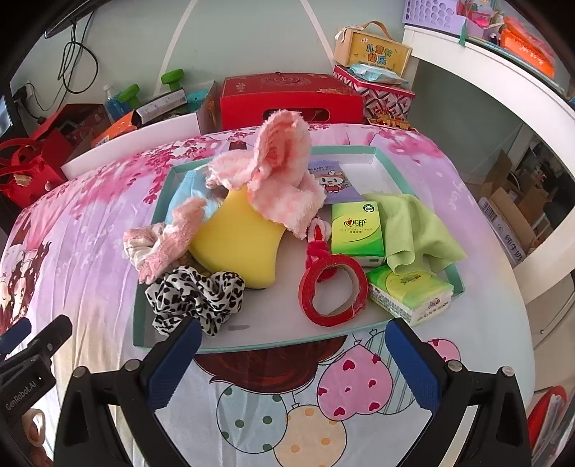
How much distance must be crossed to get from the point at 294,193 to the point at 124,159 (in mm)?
390

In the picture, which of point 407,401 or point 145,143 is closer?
point 407,401

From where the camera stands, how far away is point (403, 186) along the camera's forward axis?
0.800 ft

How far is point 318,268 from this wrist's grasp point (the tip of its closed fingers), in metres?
0.052

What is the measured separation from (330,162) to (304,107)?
24.5 centimetres

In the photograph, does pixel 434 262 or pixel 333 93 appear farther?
pixel 333 93

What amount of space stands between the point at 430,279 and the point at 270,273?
128 millimetres

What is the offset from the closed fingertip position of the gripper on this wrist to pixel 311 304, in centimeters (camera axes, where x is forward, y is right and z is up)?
(3.5, 1.4, -0.2)

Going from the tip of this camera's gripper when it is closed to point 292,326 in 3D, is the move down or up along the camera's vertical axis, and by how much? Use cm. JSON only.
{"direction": "down", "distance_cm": 2.3}

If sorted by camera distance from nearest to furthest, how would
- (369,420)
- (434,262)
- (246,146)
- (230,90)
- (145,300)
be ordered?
(369,420) < (145,300) < (434,262) < (246,146) < (230,90)

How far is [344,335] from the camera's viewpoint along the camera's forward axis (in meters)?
0.172

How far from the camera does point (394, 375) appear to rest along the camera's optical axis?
0.151 metres

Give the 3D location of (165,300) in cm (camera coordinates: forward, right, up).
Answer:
(13.3, -8.7, -3.2)

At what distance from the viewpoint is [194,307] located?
14.7cm

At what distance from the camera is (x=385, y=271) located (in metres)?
0.173

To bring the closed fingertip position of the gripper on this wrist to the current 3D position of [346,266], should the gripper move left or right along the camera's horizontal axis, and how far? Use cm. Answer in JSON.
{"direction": "right", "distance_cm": 4.4}

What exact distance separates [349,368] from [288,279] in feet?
0.311

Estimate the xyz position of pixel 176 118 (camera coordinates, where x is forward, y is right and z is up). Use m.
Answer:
(0.332, -0.225, 0.266)

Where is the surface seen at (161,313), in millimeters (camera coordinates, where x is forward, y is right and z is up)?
(145, -100, -46)

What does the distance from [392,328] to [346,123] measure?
0.510 metres

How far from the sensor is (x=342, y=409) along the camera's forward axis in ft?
0.457

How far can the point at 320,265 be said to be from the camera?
6.70 inches

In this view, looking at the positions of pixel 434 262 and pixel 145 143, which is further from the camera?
pixel 145 143

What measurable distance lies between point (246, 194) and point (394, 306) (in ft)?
0.498

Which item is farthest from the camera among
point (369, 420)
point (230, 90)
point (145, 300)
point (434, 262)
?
point (230, 90)

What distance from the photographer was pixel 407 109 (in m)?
0.491

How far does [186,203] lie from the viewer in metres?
0.150
